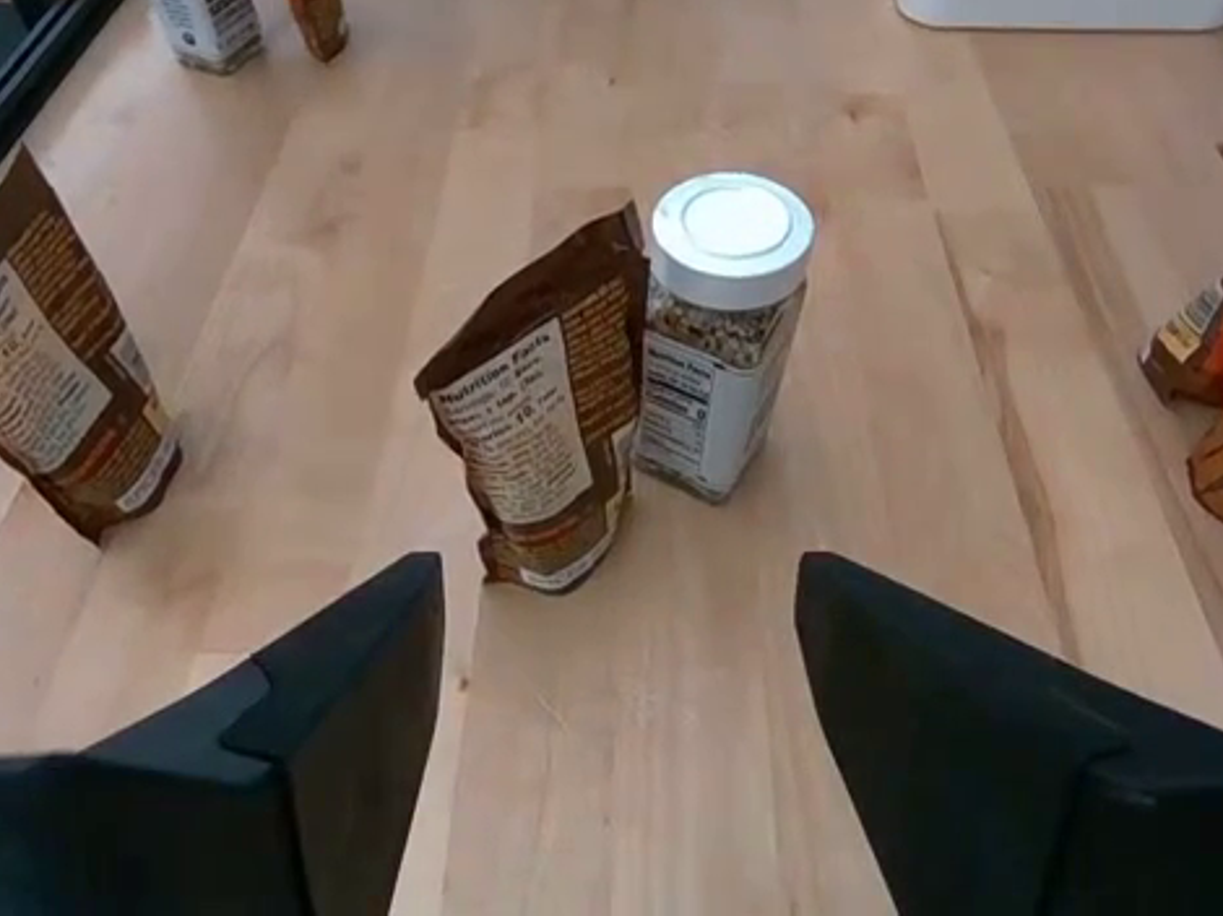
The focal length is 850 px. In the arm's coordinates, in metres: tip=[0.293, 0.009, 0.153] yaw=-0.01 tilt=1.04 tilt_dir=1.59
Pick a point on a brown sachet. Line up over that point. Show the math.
Brown sachet: pixel (529, 378)
Where the gripper would land: (609, 891)
Error right in the image ≈ -0.016 m
Error up in the image ≈ 0.101 m
Image right, in the arm's axes = (cos(yaw), sin(yaw)) = (cos(-0.01), sin(-0.01)) = (1.000, -0.010)
Image up, in the arm's axes = (-sin(yaw), cos(yaw)) = (0.010, 1.000)
Move = error right * image right + error up * image up = -0.016 * (1.000, -0.010) + 0.101 * (0.010, 1.000) = (-0.015, 0.101) m
Goal = tip + move = (0.293, 0.009) + (-0.015, 0.101) = (0.278, 0.110) m
Distance to move = sqrt((-0.015)^2 + 0.101^2) = 0.102 m
Lined up to begin with (within 0.02 m)? 0.102 >= 0.02, so no
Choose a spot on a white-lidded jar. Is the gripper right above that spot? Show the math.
White-lidded jar: pixel (732, 227)
Where the gripper would land: (609, 891)
Error right in the image ≈ 0.040 m
Error up in the image ≈ 0.139 m
Image right, in the arm's axes = (cos(yaw), sin(yaw)) = (cos(-0.01), sin(-0.01)) = (1.000, -0.010)
Image up, in the arm's axes = (-sin(yaw), cos(yaw)) = (0.010, 1.000)
Move = error right * image right + error up * image up = 0.040 * (1.000, -0.010) + 0.139 * (0.010, 1.000) = (0.041, 0.139) m
Goal = tip + move = (0.293, 0.009) + (0.041, 0.139) = (0.334, 0.148) m
Distance to move = sqrt(0.041^2 + 0.139^2) = 0.145 m
Lined up (within 0.02 m)? 0.145 >= 0.02, so no
